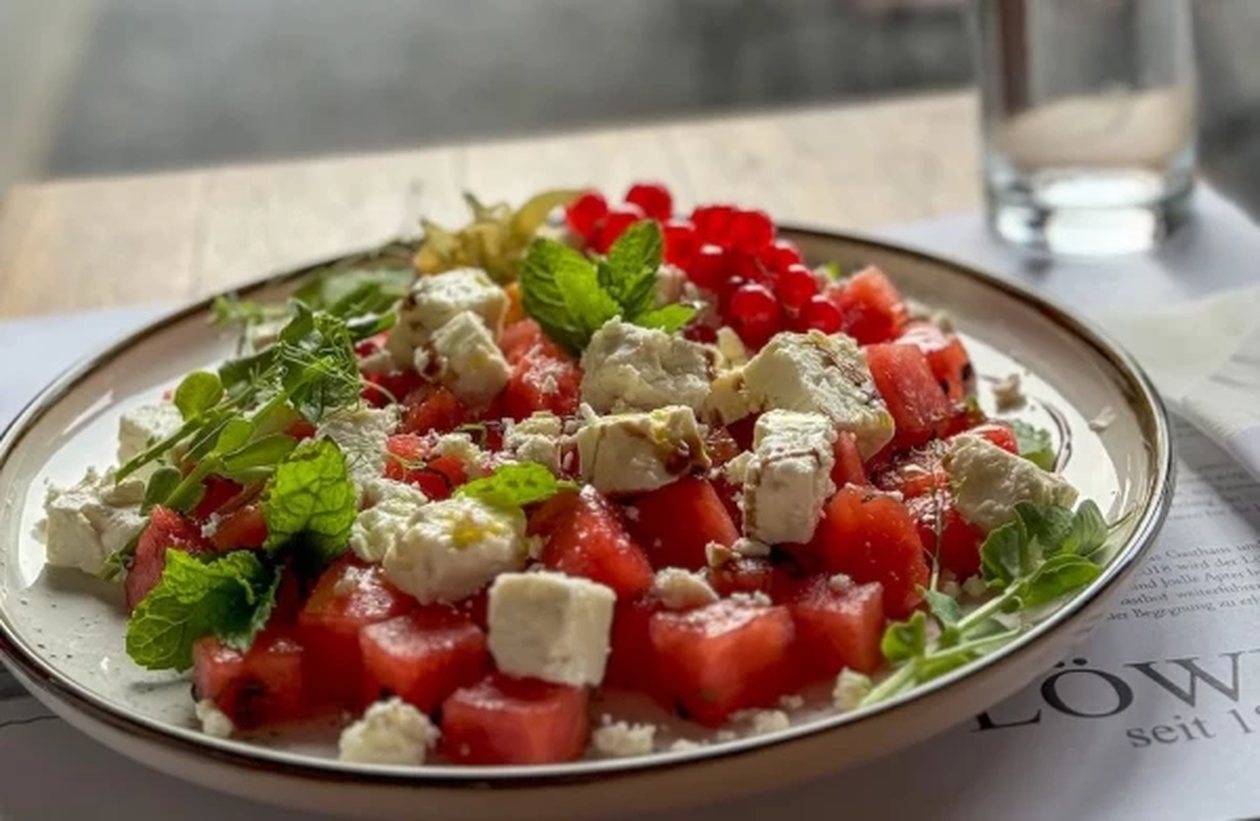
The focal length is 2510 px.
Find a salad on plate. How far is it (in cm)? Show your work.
Location: (574, 494)
Endpoints: (53, 519), (1061, 477)
Size in pixels = √((1061 − 53)² + (519 − 477)²) = 1009 px
Actual size ≈ 21.1 cm
Depth = focal length × actual size / size in pixels = 2510 × 21.1 / 1009 = 52.5 cm
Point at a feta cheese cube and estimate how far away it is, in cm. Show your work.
Location: (820, 385)
Endpoints: (759, 353), (893, 425)
Size in pixels = √((893 − 759)² + (425 − 353)²) = 152 px
Actual size ≈ 3.4 cm
Depth = focal length × actual size / size in pixels = 2510 × 3.4 / 152 = 56.1 cm
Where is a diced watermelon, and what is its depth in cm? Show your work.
Location: (343, 626)
Endpoints: (322, 702), (362, 563)
Size in pixels = √((362 − 322)² + (702 − 563)²) = 145 px
Actual size ≈ 2.9 cm
Depth = focal length × actual size / size in pixels = 2510 × 2.9 / 145 = 50.2 cm
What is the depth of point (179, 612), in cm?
50.6
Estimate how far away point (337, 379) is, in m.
0.566
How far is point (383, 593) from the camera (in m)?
0.506
